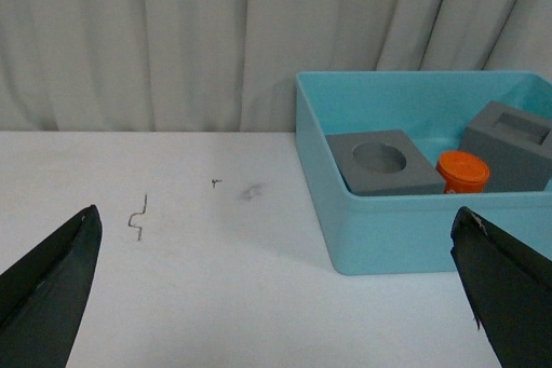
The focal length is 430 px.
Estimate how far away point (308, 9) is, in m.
0.492
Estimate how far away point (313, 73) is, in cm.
53.2
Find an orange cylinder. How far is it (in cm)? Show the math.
Pixel: (465, 173)
Opposite edges: (438, 171), (489, 171)
Size in pixels = 489 − 438 = 51 px
True size ≈ 4.5 cm
Distance = focal length × true size / size in pixels = 430 × 4.5 / 51 = 37.9 cm
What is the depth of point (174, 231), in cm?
44.2
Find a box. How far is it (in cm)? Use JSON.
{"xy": [378, 233], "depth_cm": 36.2}
